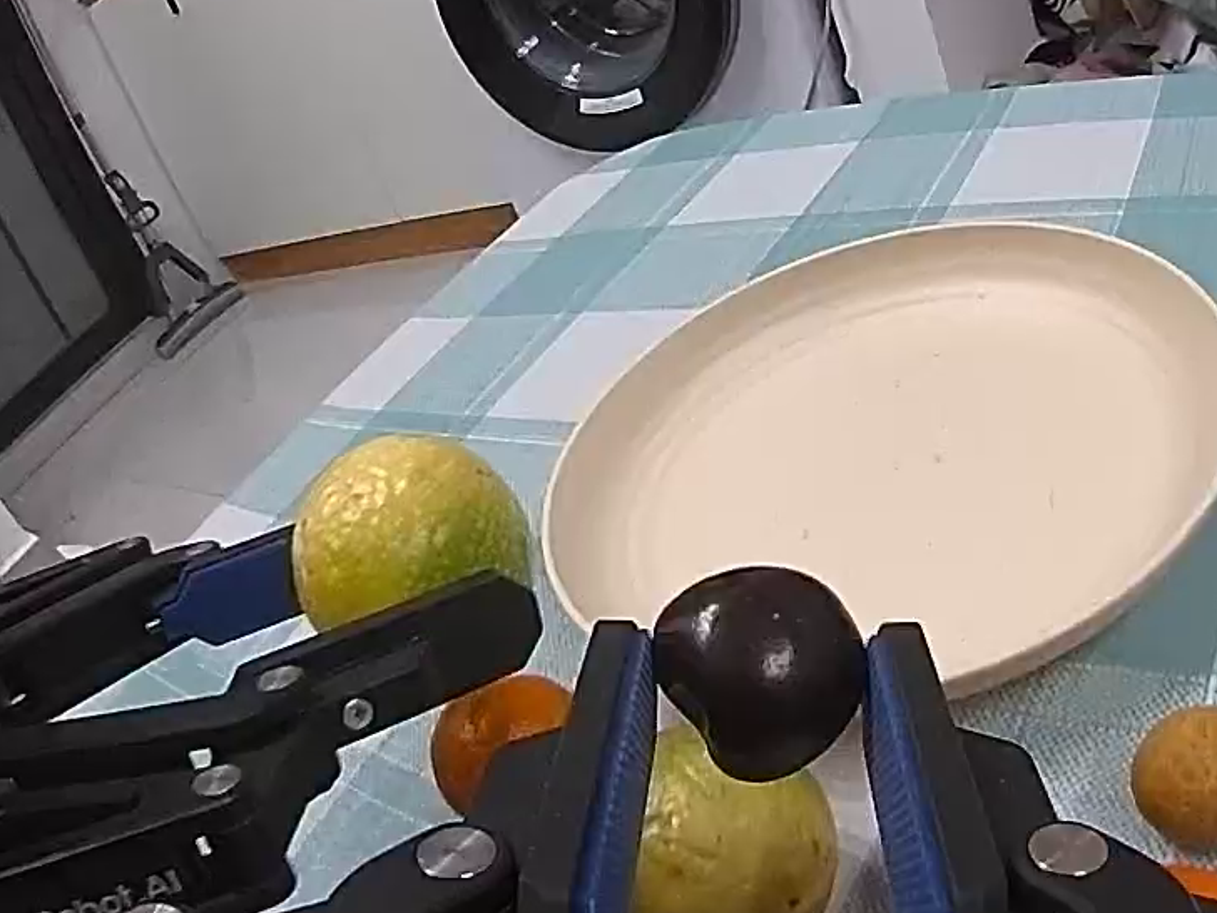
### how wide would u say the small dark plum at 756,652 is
2.2 centimeters, roughly.

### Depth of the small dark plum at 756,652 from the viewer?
That's 11.0 centimeters.

